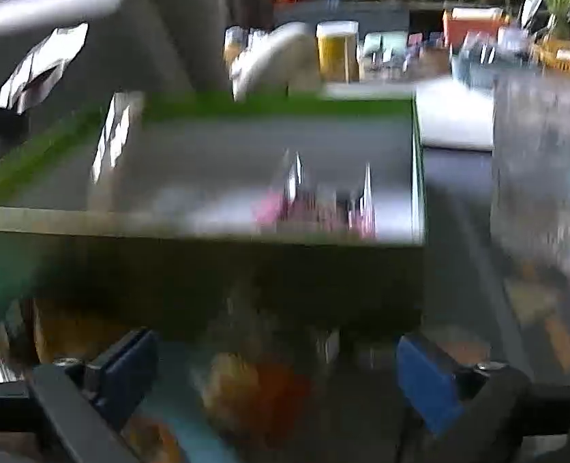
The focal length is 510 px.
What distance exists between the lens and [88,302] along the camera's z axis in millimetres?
261

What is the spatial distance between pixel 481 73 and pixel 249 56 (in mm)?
458

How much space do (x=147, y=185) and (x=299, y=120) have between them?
0.141 m

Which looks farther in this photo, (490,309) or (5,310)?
(5,310)

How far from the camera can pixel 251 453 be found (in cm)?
19.7

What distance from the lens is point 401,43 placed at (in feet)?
3.631

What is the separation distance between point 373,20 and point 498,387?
8.106 ft

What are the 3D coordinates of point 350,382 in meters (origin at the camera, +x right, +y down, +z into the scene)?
(0.030, 0.070, 0.227)

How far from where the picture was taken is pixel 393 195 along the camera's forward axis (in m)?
0.376

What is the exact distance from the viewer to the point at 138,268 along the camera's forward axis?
0.239 meters

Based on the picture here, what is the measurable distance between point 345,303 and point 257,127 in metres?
0.226

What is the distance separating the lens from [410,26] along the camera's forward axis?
2268mm

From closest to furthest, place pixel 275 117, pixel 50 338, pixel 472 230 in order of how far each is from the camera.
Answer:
pixel 50 338 < pixel 472 230 < pixel 275 117

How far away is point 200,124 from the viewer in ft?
1.371

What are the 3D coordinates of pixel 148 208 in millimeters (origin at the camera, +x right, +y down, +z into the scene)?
(-107, -18, 389)

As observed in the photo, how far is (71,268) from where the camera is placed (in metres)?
0.250

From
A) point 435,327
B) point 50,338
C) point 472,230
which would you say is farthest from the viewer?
point 472,230

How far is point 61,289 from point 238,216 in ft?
0.482

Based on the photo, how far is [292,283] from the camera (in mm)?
223

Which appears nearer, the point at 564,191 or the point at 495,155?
the point at 564,191

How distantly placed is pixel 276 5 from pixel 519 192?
2458mm

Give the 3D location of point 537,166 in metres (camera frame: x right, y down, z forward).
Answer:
(0.142, -0.036, 0.259)

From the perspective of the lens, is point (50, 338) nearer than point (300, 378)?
No
